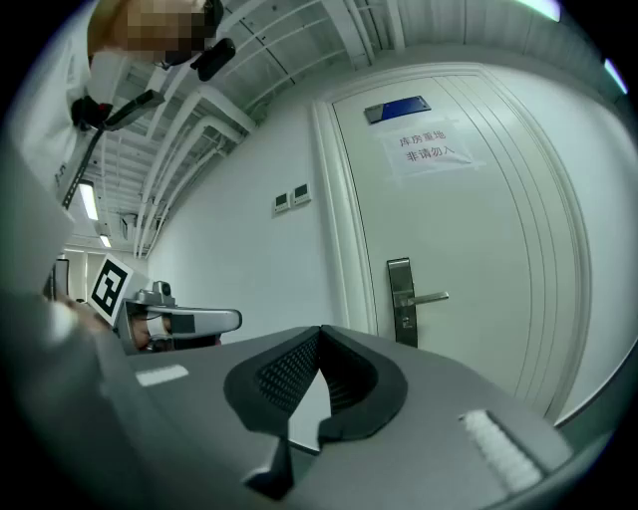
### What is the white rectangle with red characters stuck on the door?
It is a paper notice with Chinese writing on it.

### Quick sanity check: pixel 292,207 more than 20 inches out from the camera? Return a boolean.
True

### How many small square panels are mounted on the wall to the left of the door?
There are two small square panels on the wall.

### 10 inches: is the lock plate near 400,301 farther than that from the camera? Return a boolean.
True

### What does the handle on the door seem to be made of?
Shiny metal

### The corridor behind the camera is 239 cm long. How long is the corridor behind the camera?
239 cm

